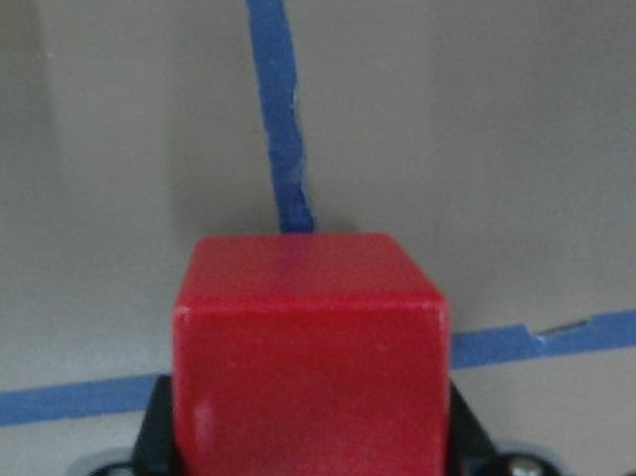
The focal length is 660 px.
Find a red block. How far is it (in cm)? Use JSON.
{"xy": [310, 376], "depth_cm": 11.9}
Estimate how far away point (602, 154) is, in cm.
16.4
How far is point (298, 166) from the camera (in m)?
0.168
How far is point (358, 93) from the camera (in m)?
0.165
